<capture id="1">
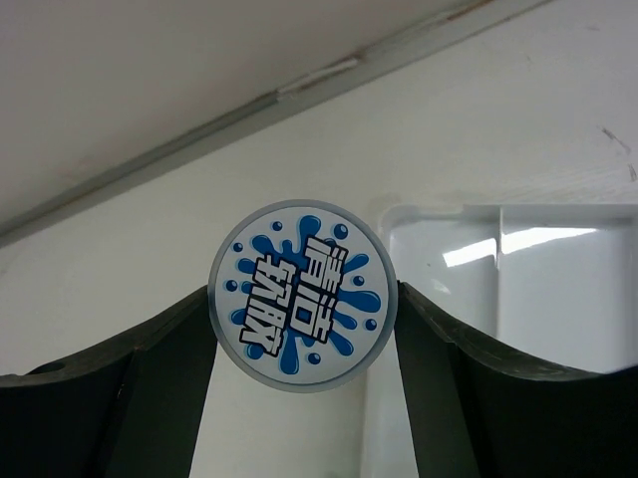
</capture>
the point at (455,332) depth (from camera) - 0.093 metres
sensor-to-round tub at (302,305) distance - 0.129 metres
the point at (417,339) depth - 0.109 metres
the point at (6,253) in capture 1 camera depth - 0.490 metres
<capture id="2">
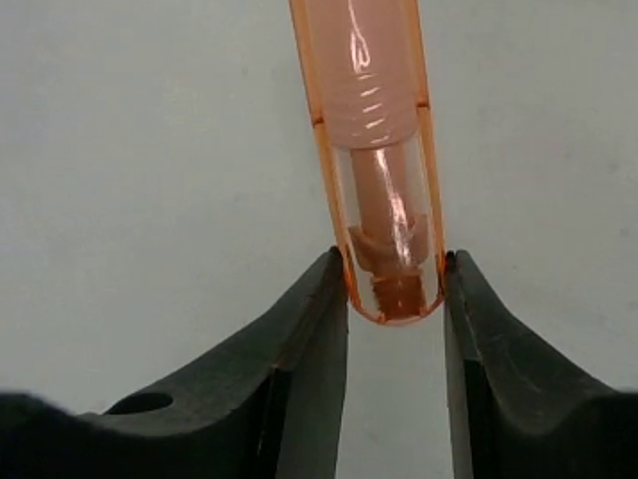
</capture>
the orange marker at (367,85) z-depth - 0.141 metres
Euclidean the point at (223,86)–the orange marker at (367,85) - 0.119 metres
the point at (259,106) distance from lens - 0.244 metres
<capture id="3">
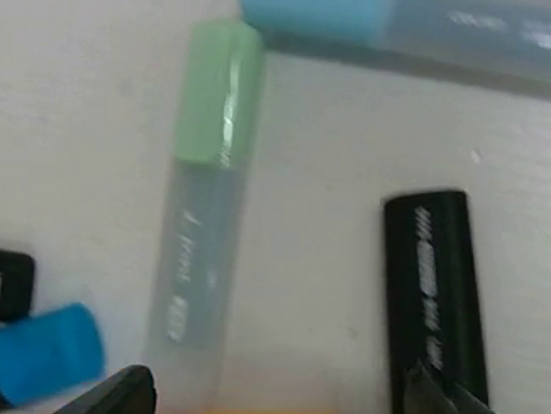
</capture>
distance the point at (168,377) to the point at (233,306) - 0.032 metres
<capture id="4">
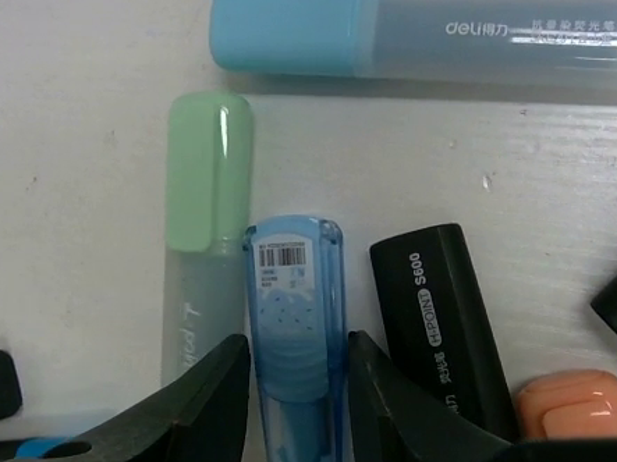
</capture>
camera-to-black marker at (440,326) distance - 0.130 metres
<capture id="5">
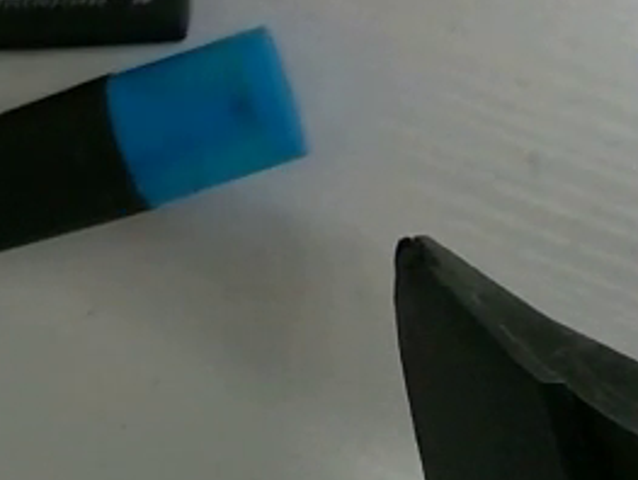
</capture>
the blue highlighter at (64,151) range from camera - 0.178 metres
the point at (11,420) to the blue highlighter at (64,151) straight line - 0.066 metres
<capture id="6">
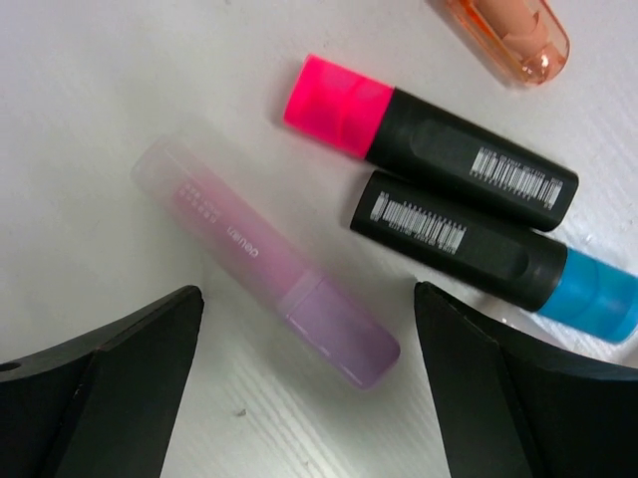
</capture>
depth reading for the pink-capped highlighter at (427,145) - 0.131 metres
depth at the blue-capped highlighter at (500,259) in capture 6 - 0.132 metres
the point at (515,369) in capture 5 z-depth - 0.097 metres
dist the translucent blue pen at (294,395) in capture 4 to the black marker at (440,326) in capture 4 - 0.041 metres
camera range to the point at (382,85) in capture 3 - 0.203 metres
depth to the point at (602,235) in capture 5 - 0.188 metres
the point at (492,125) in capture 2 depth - 0.208 metres
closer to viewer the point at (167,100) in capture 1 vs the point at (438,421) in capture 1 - the point at (438,421) in capture 1
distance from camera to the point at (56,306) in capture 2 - 0.287 metres
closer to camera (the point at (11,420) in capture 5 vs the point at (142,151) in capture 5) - the point at (142,151) in capture 5
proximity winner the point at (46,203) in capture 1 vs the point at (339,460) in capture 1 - the point at (339,460) in capture 1
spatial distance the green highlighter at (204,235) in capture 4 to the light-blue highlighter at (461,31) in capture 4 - 0.081 metres
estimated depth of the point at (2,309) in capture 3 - 0.225 metres
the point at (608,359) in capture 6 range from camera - 0.148 metres
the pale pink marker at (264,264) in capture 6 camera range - 0.147 metres
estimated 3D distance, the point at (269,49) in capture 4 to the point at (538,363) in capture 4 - 0.104 metres
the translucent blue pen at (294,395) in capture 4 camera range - 0.137 metres
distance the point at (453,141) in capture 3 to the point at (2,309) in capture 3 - 0.155 metres
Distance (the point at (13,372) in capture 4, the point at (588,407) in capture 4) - 0.180 metres
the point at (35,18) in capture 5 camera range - 0.176 metres
